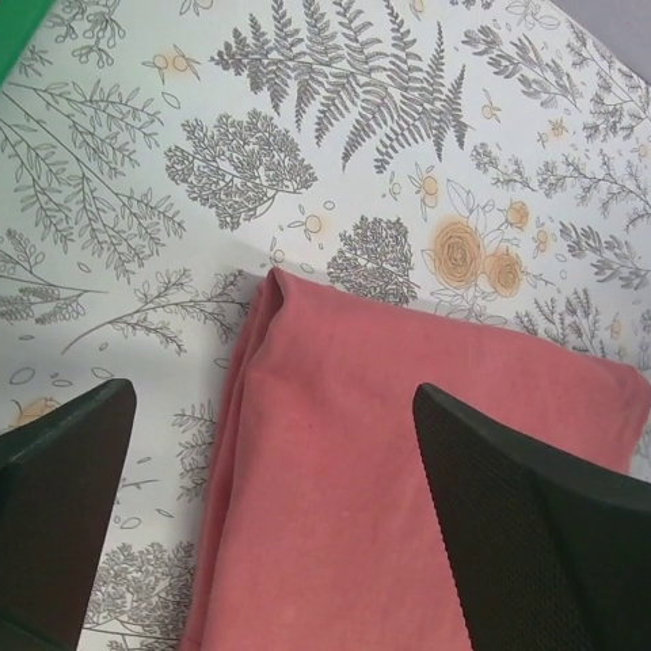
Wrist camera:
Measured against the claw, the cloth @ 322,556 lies right.
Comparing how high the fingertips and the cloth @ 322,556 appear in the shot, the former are higher.
